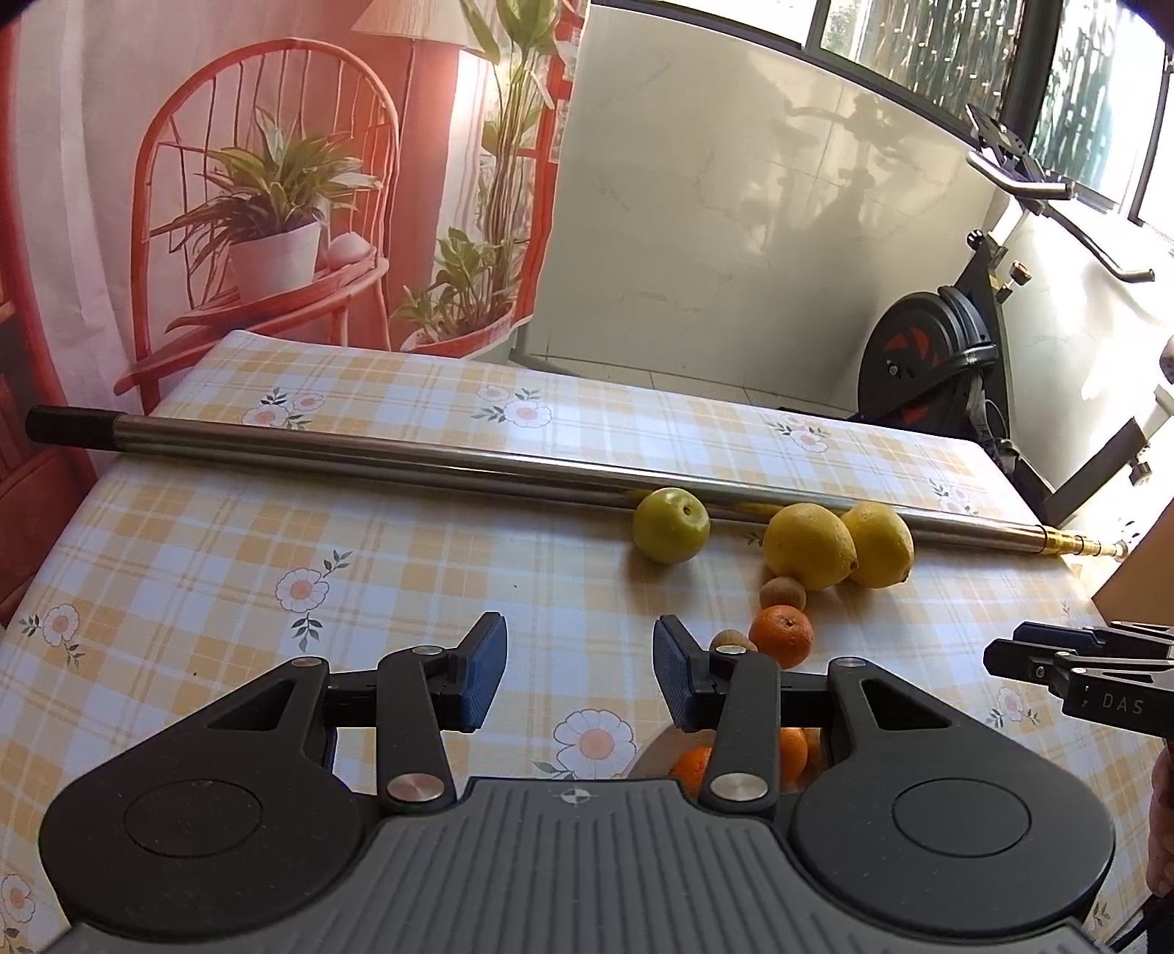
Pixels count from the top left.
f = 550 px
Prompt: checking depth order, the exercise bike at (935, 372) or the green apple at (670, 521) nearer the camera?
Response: the green apple

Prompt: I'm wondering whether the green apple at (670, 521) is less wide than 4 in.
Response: yes

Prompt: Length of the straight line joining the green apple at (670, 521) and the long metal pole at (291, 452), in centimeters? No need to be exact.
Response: approx. 25 cm

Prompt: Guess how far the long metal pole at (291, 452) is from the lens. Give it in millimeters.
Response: approx. 332 mm

